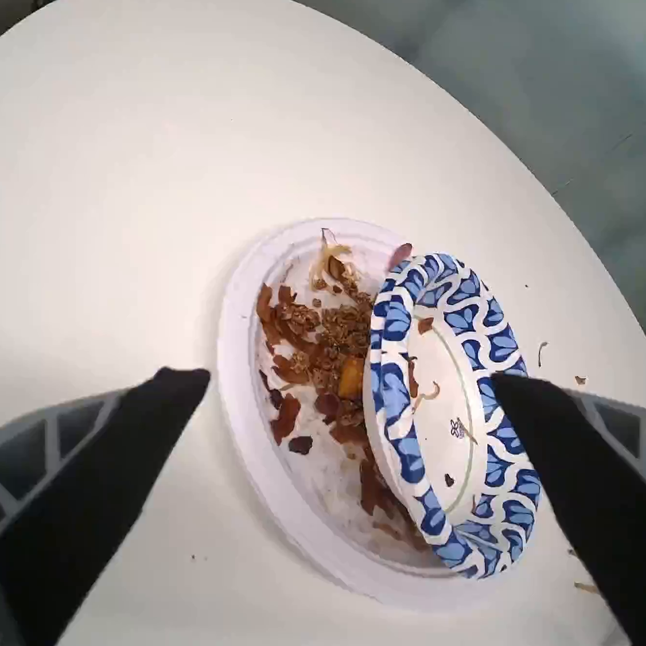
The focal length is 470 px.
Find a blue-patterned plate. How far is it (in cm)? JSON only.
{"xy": [452, 458], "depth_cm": 30.4}
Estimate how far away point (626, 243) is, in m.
1.18
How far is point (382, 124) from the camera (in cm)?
55.6
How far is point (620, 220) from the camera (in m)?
1.12
